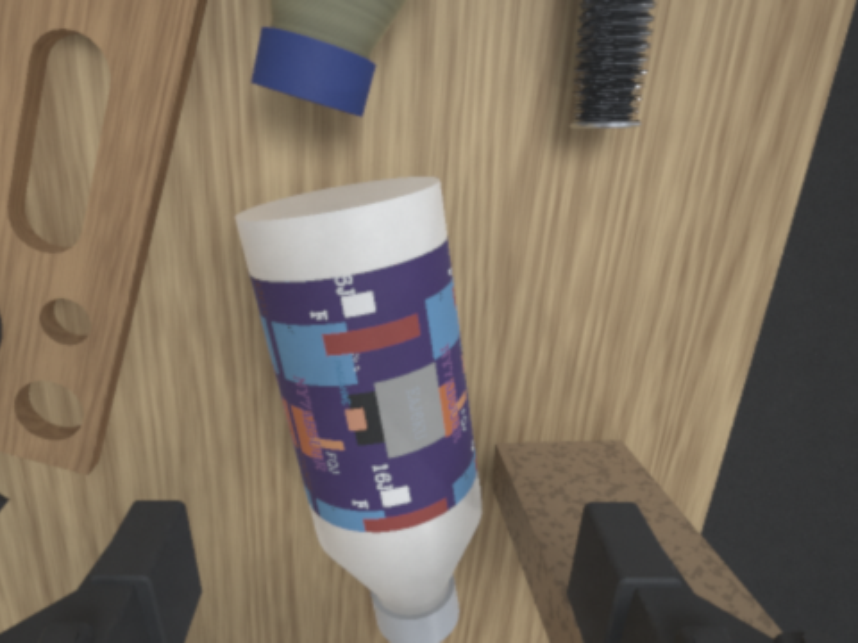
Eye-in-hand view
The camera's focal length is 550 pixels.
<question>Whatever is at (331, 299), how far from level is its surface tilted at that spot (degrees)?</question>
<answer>9</answer>
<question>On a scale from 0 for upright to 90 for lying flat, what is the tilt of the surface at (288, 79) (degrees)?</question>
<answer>74</answer>
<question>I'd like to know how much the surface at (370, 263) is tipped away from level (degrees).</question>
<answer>14</answer>
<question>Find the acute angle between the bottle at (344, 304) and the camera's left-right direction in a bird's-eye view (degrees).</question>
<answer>82</answer>
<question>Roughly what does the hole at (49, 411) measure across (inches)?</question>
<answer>1</answer>
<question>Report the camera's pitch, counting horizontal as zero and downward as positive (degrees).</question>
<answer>69</answer>
